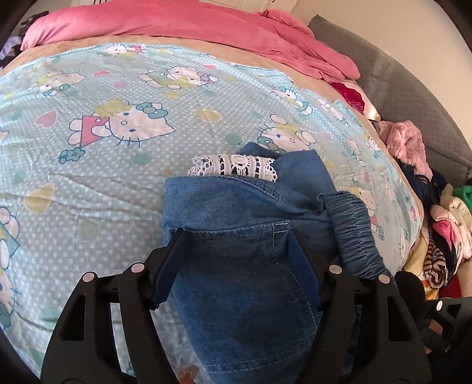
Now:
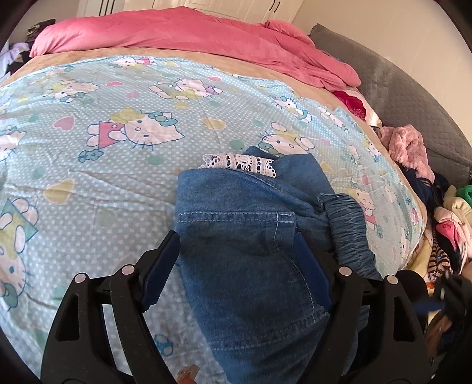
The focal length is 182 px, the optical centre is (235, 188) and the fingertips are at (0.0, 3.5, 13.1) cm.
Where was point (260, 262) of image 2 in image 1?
[258, 281]
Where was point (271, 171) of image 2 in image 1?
[271, 173]
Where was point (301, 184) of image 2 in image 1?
[302, 185]
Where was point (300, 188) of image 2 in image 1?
[301, 190]
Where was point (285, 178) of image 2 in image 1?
[286, 179]
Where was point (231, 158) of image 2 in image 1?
[225, 160]
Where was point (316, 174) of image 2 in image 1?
[319, 174]
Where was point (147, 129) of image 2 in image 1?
[134, 122]
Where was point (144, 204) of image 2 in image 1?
[130, 213]
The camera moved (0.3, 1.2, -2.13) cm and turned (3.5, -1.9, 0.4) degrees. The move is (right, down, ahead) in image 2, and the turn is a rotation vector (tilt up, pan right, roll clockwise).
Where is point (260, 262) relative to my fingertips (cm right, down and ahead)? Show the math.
Same point in image 1: (258, 281)
Lens distortion: too large to triangulate
Depth by eye ≈ 11.1 cm
Right of the camera ≈ 1.7 cm
Down from the camera ≈ 4.8 cm
From the fingertips = (right, down, depth) − fingertips = (1.7, 4.8, 11.1) − (0.0, 3.5, 13.1) = (1.7, 1.3, -2.0) cm
Between the fingers? yes
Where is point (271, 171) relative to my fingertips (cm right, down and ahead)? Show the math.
Same point in image 1: (271, 173)
Lens distortion: small
Without the rotation = (271, 173) rotated by (-3.5, 1.9, -0.4) degrees = (277, 184)
Shift in y = 184 − 171 = 13 px
Pixels from centre = 184 − 188 = -4 px
Depth = (focal length × move down − pixels from centre × move ahead) / shift = (182 × 1.2 − (-4) × (-2.13)) / 13 = (218.4 − 8.52) / 13 = 209.88 / 13 = 16.1 cm
Right of the camera = (x − centre x) × depth / focal length = (271 − 235) × 16.1 / 182 = 3.2 cm
Down from the camera = (y − centre y) × depth / focal length = (171 − 188) × 16.1 / 182 = -1.5 cm
From the fingertips = (right, down, depth) − fingertips = (3.2, -1.5, 16.1) − (0.0, 3.5, 13.1) = (3.2, -5.0, 3.0) cm
Between the fingers? no
